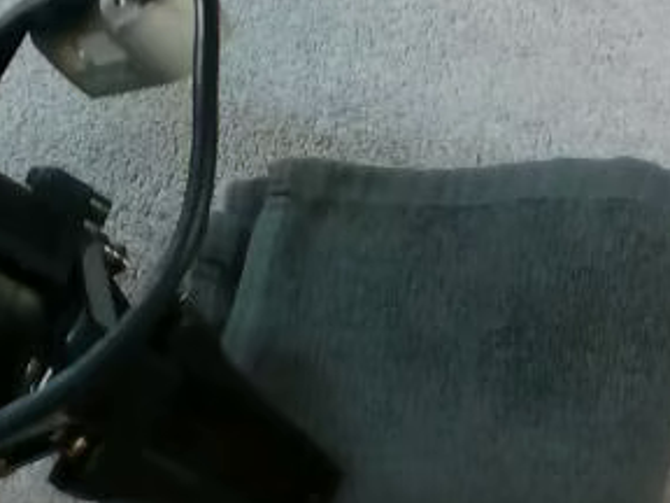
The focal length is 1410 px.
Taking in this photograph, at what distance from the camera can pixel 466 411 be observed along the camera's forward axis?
1.301 feet

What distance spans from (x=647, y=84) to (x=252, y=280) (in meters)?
0.14

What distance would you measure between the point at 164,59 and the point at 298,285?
126 millimetres

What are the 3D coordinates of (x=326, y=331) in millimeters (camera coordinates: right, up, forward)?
(-2, -24, 423)

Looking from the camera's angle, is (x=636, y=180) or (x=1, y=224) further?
(x=636, y=180)

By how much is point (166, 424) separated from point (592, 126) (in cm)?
17.9

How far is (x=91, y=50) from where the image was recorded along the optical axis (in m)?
0.33

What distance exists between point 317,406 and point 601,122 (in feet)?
0.41

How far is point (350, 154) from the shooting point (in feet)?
1.50

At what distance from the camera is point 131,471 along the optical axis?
1.090 feet

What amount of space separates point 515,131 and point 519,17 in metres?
0.04

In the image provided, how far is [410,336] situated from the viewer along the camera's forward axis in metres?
0.41

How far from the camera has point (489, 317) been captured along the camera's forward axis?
41.0cm

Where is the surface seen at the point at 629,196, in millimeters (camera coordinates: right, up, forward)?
(85, 16, 412)

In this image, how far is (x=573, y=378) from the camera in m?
0.39

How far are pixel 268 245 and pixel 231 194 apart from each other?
0.102 feet

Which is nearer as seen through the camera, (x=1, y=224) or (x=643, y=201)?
(x=1, y=224)

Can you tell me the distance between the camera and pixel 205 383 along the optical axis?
0.34m

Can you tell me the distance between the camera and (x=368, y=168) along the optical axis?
0.45m

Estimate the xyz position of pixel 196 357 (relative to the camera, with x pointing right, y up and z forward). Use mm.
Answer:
(-32, -25, 330)
